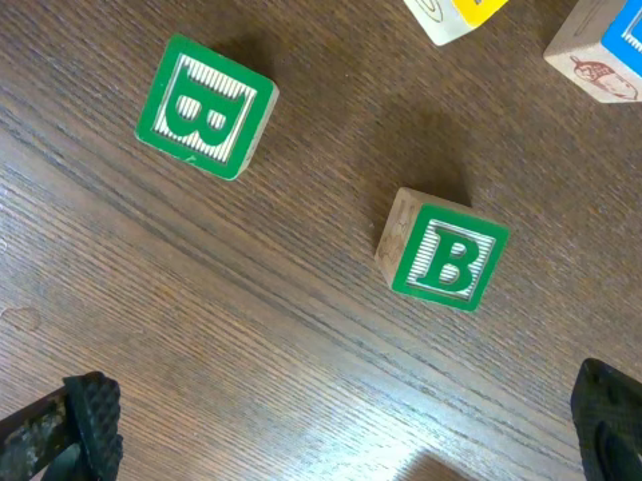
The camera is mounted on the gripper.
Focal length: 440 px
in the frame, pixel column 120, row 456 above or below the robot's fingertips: below
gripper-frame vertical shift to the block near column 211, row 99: up: 5.5 cm
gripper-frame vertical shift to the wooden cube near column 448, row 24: up: 7.4 cm
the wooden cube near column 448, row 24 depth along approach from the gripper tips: 7.5 cm
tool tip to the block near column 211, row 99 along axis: 5.4 cm
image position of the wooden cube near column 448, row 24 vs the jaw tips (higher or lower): higher
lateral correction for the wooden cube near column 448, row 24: right
